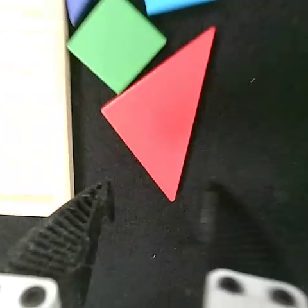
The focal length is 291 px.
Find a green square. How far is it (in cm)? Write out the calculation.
Location: (117, 42)
Endpoints: (87, 15), (144, 67)
Size in pixels = sqrt((144 - 87)^2 + (67 - 15)^2) = 77 px
True size ≈ 3.7 cm
Distance = focal length * true size / size in pixels = 291 * 3.7 / 77 = 14.0 cm
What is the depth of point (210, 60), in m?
0.15
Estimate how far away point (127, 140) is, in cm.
16.3
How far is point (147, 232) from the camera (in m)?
0.19
